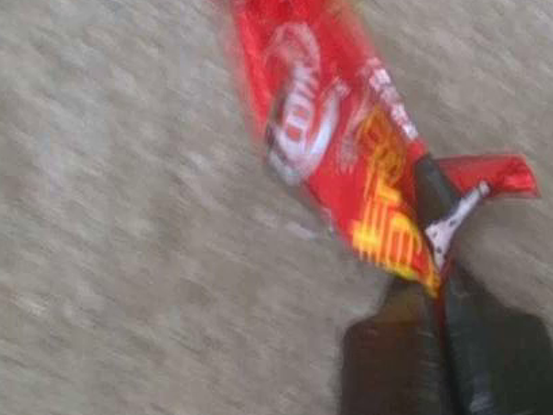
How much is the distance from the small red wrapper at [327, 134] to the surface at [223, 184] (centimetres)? 2.2
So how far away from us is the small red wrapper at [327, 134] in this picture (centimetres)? 12.2
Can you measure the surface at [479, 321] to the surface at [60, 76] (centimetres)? 8.7
